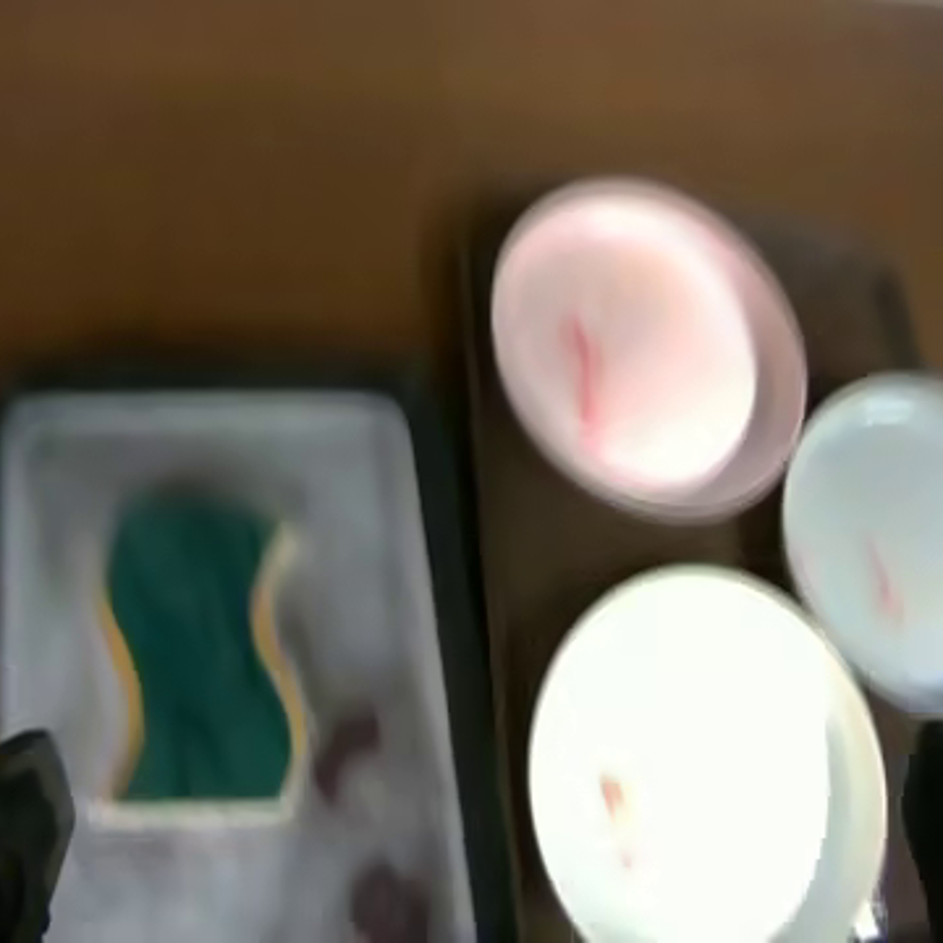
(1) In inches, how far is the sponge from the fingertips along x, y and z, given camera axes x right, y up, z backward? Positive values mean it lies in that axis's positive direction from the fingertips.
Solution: (-4.5, -2.3, -10.0)
